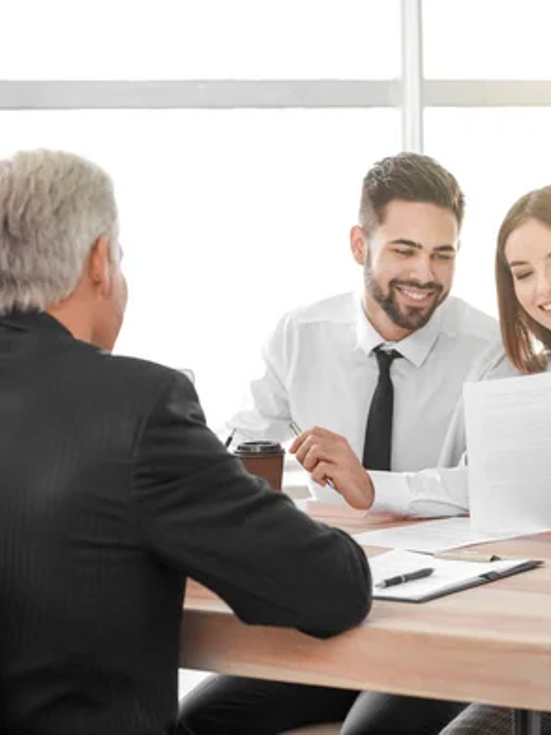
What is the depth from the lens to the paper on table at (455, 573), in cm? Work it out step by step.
Edge pixels: (371, 557), (537, 568)
Physical size parallel to the image plane ≈ 25.5 cm
Size in pixels = √((537 - 371)² + (568 - 557)²) = 166 px
Focal length ≈ 2540 px
Depth = focal length × physical size / size in pixels = 2540 × 25.5 / 166 = 390.2 cm
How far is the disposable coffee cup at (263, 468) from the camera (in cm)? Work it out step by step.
Edge pixels: (234, 450), (282, 483)
Physical size parallel to the image plane ≈ 10.0 cm
Size in pixels = √((282 - 234)² + (483 - 450)²) = 58 px
Depth = focal length × physical size / size in pixels = 2540 × 10.0 / 58 = 437.9 cm
